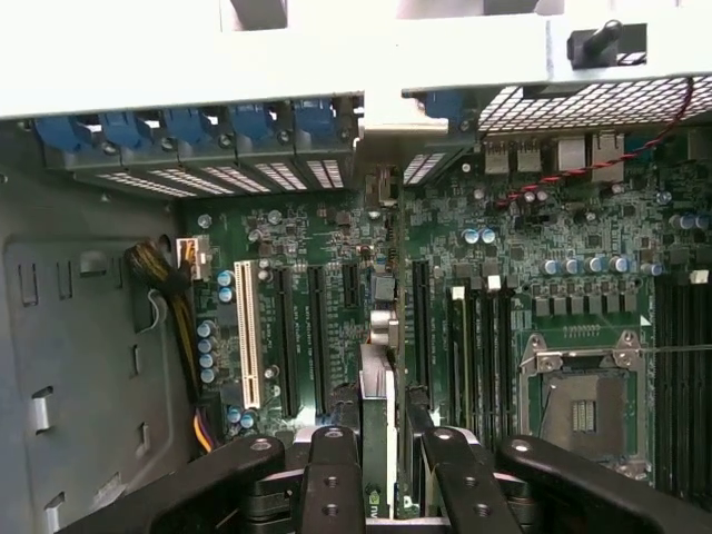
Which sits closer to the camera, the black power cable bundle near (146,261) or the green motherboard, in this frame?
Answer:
the black power cable bundle
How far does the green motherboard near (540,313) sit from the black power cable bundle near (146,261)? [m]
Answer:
0.211m
